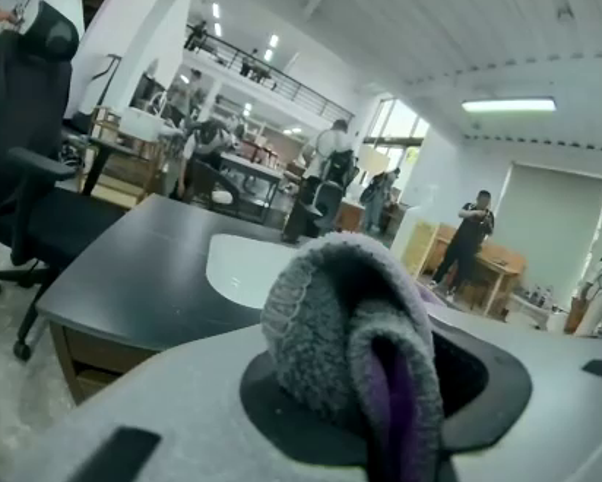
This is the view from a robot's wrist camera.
Looking at pixel x=474, y=234 and pixel x=243, y=262, the one further back is pixel x=474, y=234.
Between pixel x=222, y=197 and pixel x=450, y=126, the distance is 419 cm.
Going straight from pixel x=528, y=260 to pixel x=497, y=129 covers 247 cm.
Seen from the camera, pixel x=450, y=126 lies at a depth of 325 cm.
Along the camera's viewing axis, pixel x=193, y=194 is 217 cm out.
The estimated depth of pixel x=497, y=129 from the camera is 252 cm.
The z-distance from the camera to pixel x=528, y=260 is 249 cm.
